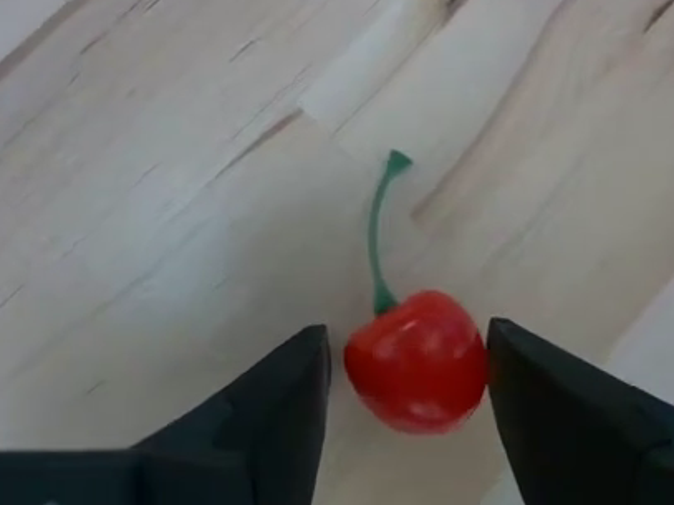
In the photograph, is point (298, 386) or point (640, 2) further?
point (640, 2)

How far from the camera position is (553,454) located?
75 mm

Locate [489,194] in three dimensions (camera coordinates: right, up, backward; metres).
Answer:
(0.032, 0.012, -0.111)

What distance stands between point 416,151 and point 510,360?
1.80 inches

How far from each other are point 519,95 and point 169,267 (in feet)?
0.26

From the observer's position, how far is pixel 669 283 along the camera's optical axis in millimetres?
115

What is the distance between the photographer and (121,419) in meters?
0.10

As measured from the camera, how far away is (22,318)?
10.2 centimetres

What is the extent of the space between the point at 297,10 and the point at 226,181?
3.7cm

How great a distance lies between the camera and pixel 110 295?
10.3 cm

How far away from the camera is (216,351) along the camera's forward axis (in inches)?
4.14

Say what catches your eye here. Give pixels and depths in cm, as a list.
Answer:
- red cherry (416, 360): 9.2 cm

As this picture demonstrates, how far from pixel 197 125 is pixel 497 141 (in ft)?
0.20

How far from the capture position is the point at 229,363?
105 millimetres

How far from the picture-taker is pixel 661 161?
0.379 feet

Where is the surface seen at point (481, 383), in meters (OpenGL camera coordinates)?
(0.026, -0.024, -0.097)

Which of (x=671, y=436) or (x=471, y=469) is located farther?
(x=471, y=469)
